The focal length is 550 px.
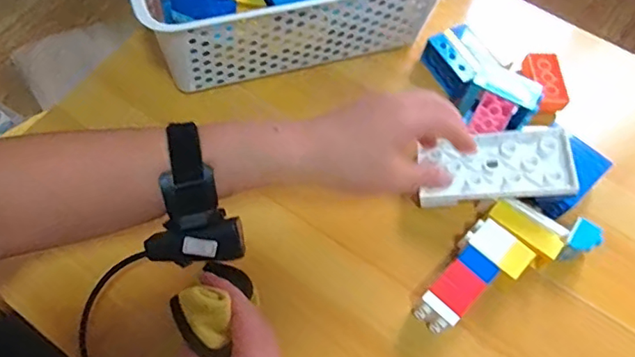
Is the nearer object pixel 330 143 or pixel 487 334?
pixel 330 143

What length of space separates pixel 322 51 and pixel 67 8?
36.61 inches

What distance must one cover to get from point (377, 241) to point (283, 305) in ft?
0.346

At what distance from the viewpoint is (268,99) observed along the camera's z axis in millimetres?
601

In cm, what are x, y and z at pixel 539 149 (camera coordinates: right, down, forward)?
(19.6, -2.6, 50.6)

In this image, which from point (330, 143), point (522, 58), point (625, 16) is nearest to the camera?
point (330, 143)

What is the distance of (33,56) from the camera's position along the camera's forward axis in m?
1.110

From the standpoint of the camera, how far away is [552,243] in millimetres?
487

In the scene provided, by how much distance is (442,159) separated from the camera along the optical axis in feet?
1.714

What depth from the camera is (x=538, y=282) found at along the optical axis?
49.9cm

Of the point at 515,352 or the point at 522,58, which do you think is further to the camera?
the point at 522,58

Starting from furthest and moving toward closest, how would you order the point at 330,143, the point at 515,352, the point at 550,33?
the point at 550,33
the point at 515,352
the point at 330,143

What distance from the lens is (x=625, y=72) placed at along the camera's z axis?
65.5cm

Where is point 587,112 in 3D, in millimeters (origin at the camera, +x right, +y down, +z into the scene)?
(296, -73, 635)

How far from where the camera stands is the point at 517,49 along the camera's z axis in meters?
0.623

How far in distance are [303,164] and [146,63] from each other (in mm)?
271

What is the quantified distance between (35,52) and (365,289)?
3.171 feet

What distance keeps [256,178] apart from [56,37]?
94.5 cm

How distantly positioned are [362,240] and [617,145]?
0.316 meters

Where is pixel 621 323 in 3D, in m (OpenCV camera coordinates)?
(0.259, 0.125, 0.495)

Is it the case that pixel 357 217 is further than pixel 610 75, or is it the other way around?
pixel 610 75

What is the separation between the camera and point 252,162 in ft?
1.245

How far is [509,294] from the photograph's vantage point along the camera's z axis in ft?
1.600
